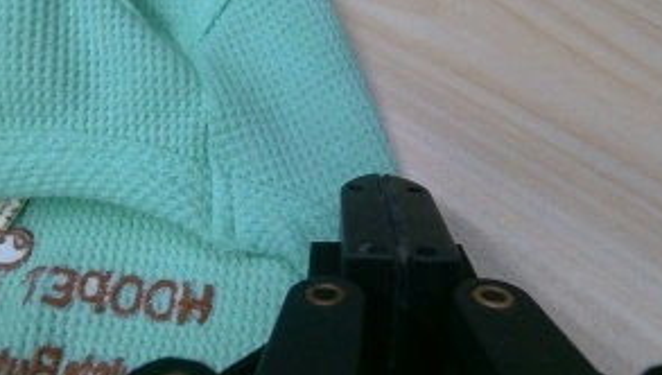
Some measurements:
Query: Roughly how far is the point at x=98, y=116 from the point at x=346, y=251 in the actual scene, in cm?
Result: 6.6 cm
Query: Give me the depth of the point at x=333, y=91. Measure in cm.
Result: 11.0 cm
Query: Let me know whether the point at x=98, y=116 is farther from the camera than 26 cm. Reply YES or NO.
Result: NO
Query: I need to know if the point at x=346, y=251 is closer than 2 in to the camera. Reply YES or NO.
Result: NO
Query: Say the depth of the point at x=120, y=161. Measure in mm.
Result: 97 mm
